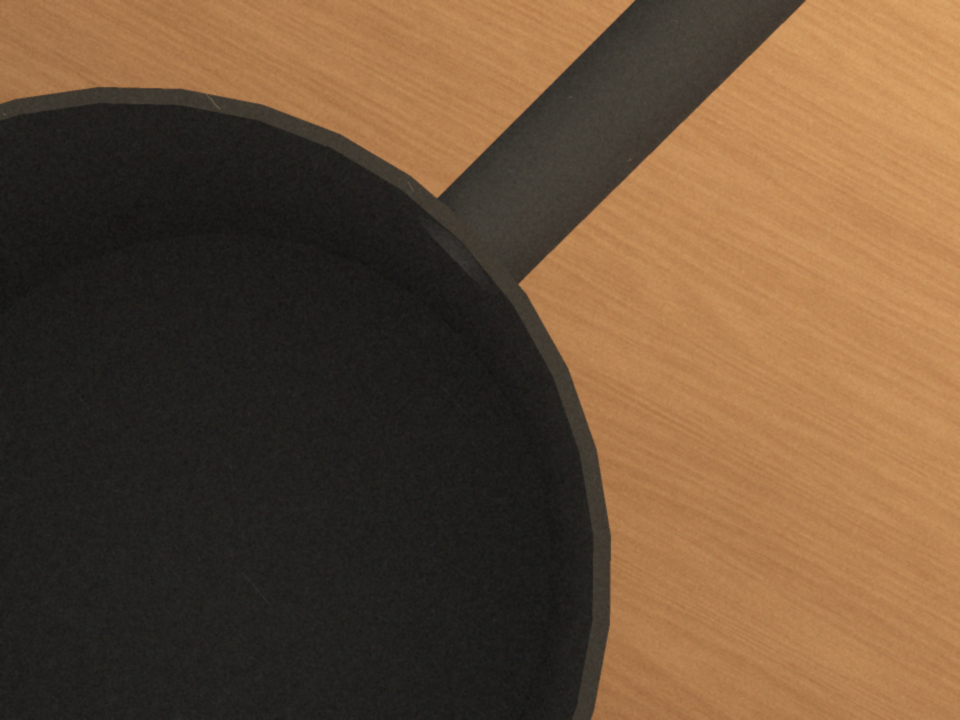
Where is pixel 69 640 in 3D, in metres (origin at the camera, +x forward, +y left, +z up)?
(0.326, 0.095, -0.065)

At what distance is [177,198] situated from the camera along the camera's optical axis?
1.014ft

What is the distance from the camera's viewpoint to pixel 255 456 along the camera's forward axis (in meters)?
0.332

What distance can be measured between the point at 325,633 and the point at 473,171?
0.128m

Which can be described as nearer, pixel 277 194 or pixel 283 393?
pixel 277 194

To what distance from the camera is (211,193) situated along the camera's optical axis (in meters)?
0.305

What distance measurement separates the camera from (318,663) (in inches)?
12.80

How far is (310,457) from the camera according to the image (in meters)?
0.332

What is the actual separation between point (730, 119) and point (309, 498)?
0.139 m

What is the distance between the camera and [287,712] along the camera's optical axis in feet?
1.062

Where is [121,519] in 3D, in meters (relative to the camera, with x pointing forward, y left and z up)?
(0.330, 0.084, -0.037)

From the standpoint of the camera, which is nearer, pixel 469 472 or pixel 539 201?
pixel 539 201

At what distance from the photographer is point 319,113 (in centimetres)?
34.8

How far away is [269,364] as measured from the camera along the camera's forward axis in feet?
1.099

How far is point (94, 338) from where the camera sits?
1.101ft

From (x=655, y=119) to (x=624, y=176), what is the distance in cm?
1.2

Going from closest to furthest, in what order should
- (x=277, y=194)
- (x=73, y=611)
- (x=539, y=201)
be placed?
(x=539, y=201) → (x=277, y=194) → (x=73, y=611)

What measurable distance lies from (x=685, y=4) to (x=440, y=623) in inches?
6.12

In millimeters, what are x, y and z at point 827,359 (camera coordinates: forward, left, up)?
(340, -84, 0)

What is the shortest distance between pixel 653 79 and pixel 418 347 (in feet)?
0.368

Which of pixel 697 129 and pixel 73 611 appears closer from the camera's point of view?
pixel 73 611

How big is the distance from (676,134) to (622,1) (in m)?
0.037

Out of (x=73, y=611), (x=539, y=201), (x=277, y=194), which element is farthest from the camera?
(x=73, y=611)
